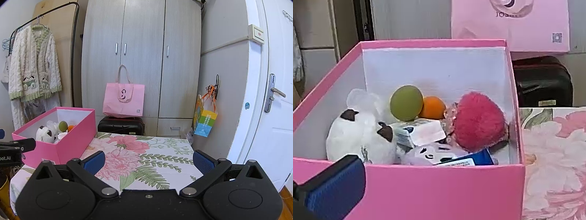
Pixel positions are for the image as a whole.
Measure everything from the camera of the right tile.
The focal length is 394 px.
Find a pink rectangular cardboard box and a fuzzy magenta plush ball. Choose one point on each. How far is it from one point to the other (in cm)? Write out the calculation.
Pink rectangular cardboard box: pixel (396, 216), depth: about 27.0 cm
Fuzzy magenta plush ball: pixel (480, 119), depth: about 42.2 cm
Offset in the image plane: about 8.1 cm
Depth offset = 42.2 - 27.0 = 15.2 cm
Total distance = sqrt(offset in the image plane^2 + depth offset^2) = sqrt(8.1^2 + 15.2^2) = 17.2 cm
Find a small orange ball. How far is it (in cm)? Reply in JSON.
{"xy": [432, 106], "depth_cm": 48.4}
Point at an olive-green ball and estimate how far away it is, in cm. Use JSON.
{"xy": [406, 102], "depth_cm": 46.2}
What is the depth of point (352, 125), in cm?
37.3
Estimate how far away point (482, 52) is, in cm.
51.3
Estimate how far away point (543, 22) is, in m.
1.019
